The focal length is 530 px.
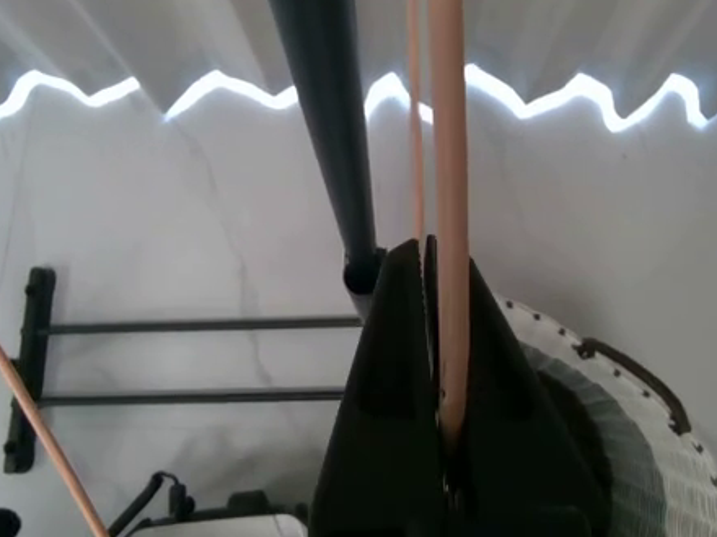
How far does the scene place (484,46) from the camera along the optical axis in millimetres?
1043

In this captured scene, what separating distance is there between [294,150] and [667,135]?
2.710 ft

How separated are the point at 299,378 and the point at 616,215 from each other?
0.749m

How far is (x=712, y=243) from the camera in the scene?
3.552ft

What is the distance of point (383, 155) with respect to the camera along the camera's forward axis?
114.3cm

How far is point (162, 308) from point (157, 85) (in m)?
0.465

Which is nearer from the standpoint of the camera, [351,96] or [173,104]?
[351,96]

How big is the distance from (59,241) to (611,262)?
1167 mm

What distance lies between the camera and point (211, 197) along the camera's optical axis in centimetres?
114.2

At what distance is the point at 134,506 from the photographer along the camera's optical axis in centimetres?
98.8

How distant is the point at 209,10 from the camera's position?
0.924 m

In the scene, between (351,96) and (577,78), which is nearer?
(351,96)

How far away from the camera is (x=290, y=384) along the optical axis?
3.458ft

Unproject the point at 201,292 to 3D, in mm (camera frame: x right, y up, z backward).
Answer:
(-323, -48, -1101)

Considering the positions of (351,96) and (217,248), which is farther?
(217,248)

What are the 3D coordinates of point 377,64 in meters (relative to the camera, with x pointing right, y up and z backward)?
(0.039, 0.411, -1.056)

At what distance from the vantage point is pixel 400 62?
1069 mm

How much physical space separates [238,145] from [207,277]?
297 mm

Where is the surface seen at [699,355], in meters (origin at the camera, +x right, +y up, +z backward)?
(0.685, -0.175, -1.024)

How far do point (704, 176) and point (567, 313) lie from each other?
44.7 centimetres

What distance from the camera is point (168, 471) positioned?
1029mm
